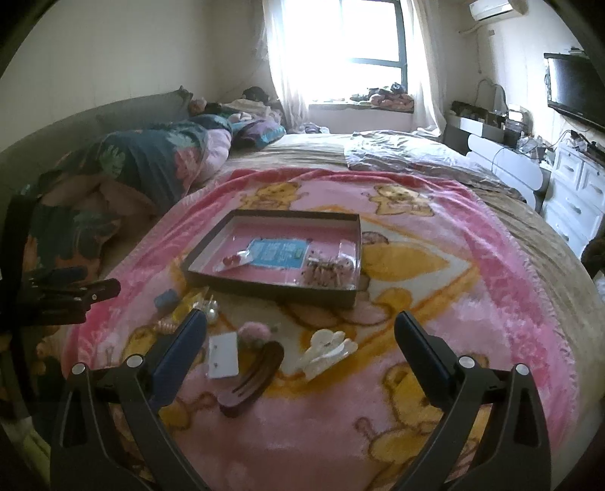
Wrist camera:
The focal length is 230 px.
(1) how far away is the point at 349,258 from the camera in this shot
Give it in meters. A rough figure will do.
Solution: 0.4 m
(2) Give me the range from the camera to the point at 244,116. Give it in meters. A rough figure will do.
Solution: 1.8 m
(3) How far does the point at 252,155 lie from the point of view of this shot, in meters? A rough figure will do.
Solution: 1.2 m
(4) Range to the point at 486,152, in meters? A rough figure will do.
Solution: 1.4 m
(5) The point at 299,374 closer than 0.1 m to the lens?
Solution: no
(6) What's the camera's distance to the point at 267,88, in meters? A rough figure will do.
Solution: 2.3 m
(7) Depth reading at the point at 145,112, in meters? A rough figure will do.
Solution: 1.3 m
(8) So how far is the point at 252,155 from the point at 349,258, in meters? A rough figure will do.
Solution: 1.0 m
